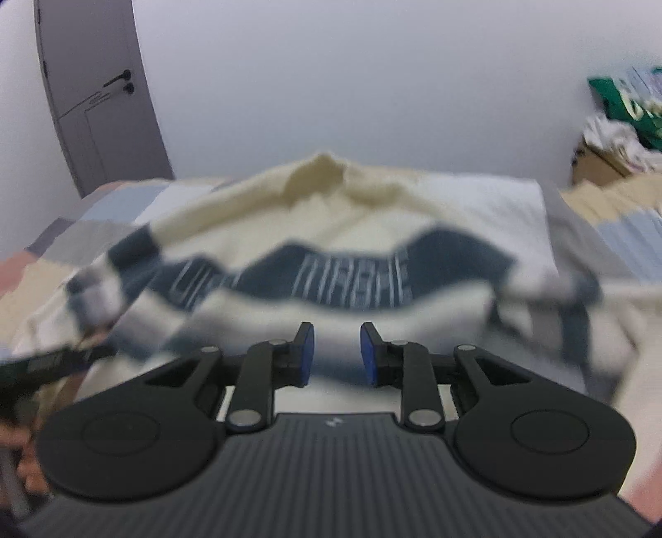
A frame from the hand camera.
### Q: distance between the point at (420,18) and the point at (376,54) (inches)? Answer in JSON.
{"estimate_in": 7.4}

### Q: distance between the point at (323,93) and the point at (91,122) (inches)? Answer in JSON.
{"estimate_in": 48.6}

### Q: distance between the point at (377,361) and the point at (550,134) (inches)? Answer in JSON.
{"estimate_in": 42.5}

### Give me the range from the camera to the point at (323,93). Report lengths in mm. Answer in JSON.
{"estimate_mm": 892}

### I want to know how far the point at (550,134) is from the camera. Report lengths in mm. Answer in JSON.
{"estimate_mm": 789}

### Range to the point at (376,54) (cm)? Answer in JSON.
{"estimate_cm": 78.4}

